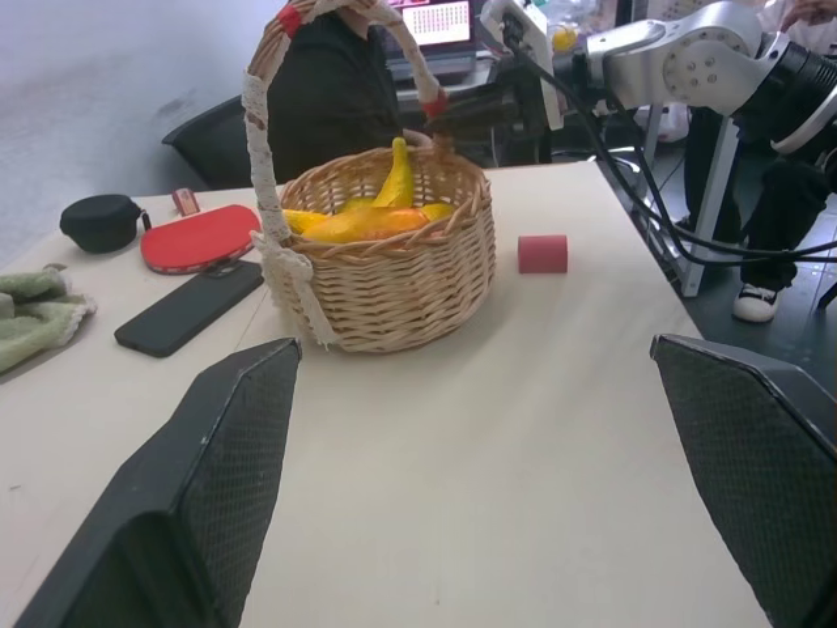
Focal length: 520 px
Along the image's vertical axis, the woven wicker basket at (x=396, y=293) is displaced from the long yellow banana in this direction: down.
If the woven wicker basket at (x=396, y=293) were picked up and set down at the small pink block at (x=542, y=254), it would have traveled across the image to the right.
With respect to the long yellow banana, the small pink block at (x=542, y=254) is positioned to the right in the frame.
